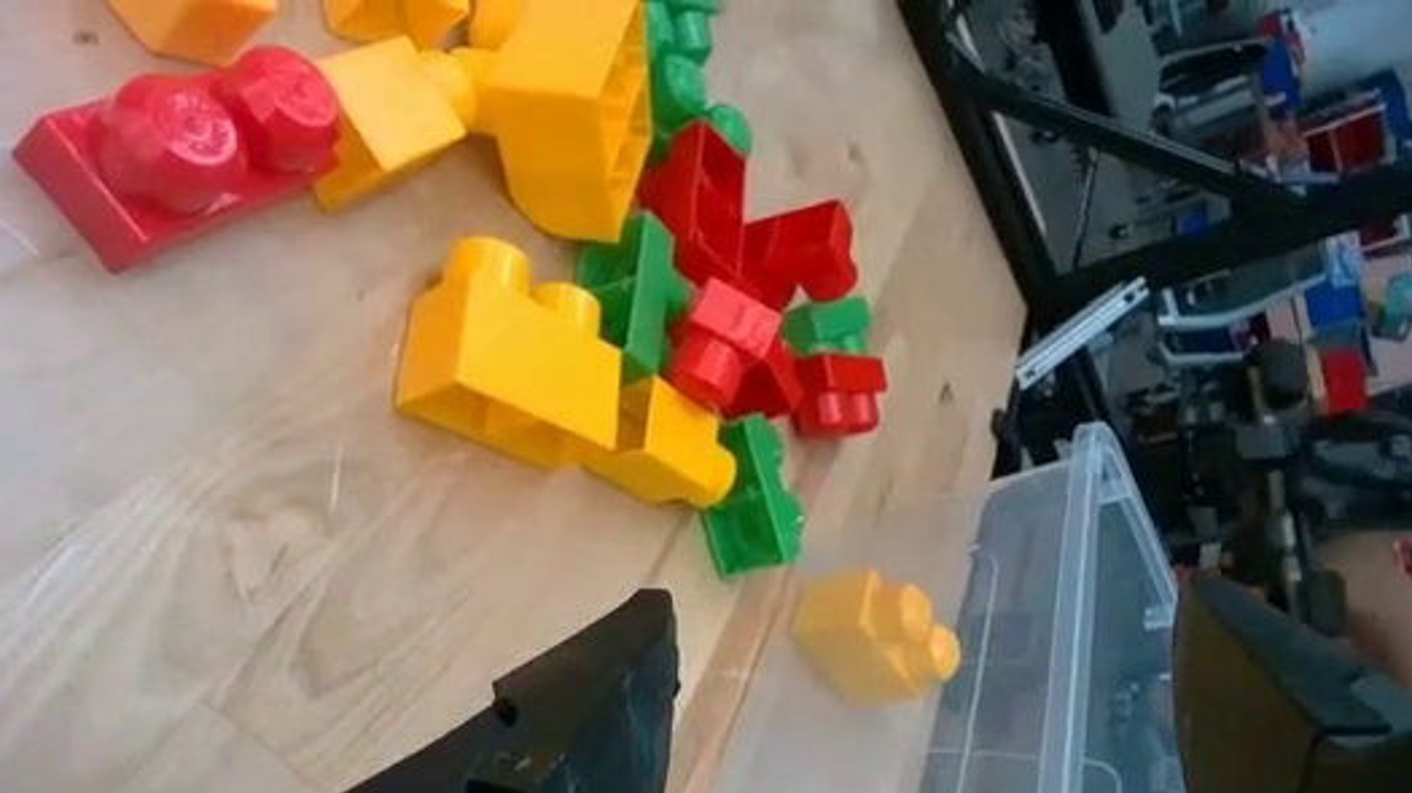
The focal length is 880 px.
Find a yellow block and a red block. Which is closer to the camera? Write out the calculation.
Yellow block: pixel (512, 366), depth ≈ 26.7 cm
Red block: pixel (160, 162), depth ≈ 19.4 cm
Comparison: 19.4 < 26.7
Answer: red block
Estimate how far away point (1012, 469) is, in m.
0.726
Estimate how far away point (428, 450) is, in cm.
27.3
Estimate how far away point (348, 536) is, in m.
0.246
